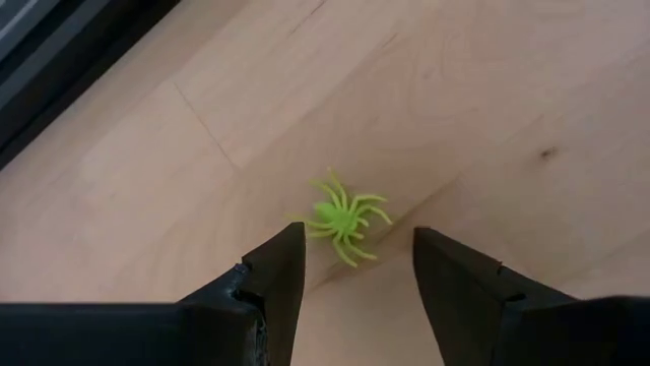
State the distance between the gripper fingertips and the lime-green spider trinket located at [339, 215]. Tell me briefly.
The distance separating the lime-green spider trinket located at [339, 215] from the fingertips is 0.011 metres.
